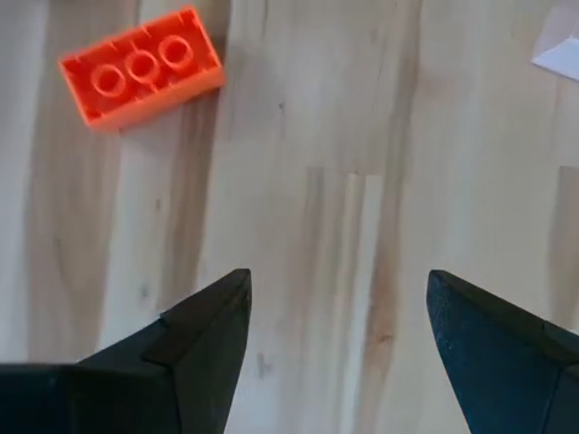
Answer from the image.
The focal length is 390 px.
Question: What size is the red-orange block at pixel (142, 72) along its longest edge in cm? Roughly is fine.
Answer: 6 cm

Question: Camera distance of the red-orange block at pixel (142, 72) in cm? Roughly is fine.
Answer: 18 cm

